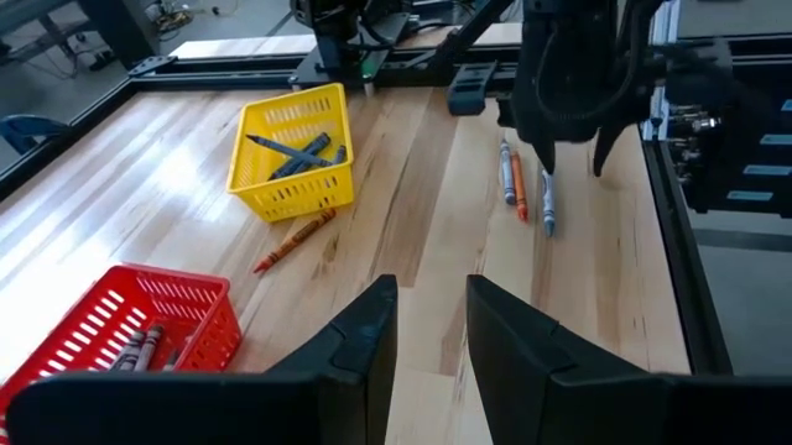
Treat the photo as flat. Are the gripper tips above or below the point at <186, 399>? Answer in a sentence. The gripper tips appear above the point at <186, 399> in the photo.
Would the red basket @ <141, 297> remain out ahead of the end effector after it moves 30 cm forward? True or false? false
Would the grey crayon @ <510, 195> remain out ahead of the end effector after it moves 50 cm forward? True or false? false
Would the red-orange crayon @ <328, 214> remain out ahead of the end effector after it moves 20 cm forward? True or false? true
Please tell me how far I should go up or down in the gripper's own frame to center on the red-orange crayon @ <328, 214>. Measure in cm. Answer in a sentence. The up/down offset of the red-orange crayon @ <328, 214> from the tool axis, in the gripper's frame, is 6.4 cm down.
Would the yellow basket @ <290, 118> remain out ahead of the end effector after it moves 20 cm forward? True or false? true
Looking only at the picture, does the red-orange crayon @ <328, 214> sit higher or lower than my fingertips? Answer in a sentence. The red-orange crayon @ <328, 214> is higher in the picture.
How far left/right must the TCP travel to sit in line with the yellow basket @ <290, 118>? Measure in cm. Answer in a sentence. In the left-right direction, the yellow basket @ <290, 118> is displaced from the claw by 13.6 cm left.
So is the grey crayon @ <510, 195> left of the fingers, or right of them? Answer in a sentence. Horizontally, the grey crayon @ <510, 195> is offset from the gripper to the right.
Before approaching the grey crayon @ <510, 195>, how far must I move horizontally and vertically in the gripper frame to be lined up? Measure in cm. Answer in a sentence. The alignment correction needed for the grey crayon @ <510, 195> in the end effector's frame is 8.8 cm right and 4.1 cm down.
